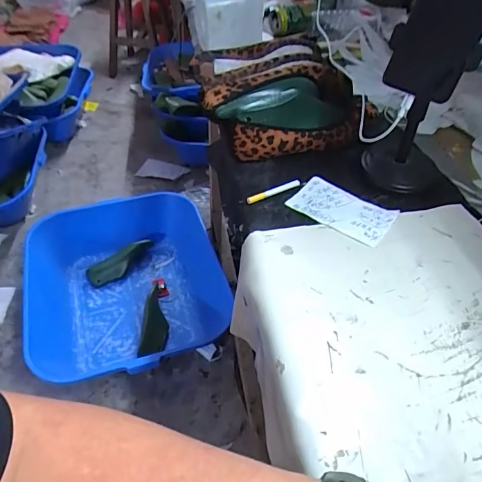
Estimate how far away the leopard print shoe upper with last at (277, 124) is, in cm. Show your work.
Edges: (210, 118), (353, 89)
Physical size ≈ 23.0 cm
Apparent size = √((353 − 210)² + (118 − 89)²) = 146 px
Focal length ≈ 410 px
Depth = focal length × physical size ÷ apparent size = 410 × 23.0 ÷ 146 = 64.6 cm
